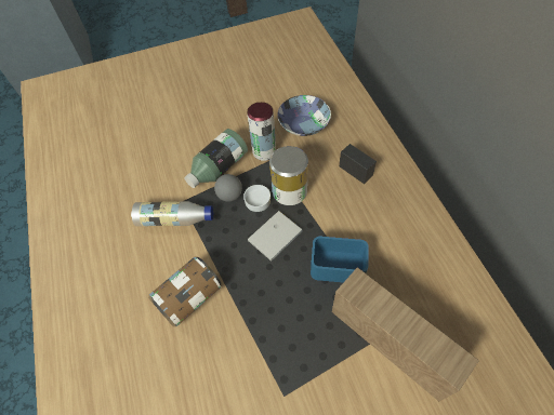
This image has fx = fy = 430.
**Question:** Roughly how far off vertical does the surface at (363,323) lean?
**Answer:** 0 deg

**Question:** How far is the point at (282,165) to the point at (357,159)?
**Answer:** 17.2 cm

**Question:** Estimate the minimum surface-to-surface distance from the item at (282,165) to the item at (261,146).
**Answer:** 5.8 cm

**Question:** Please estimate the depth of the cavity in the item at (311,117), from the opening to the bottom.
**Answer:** 3.5 cm

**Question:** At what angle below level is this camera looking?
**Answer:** 58 deg

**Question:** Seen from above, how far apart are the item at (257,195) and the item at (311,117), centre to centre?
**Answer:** 23.0 cm

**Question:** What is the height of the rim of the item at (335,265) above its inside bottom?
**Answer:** 5.0 cm

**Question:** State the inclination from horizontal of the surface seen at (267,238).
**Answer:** 0 deg

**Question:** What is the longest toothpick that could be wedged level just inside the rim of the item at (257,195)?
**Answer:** 5.2 cm

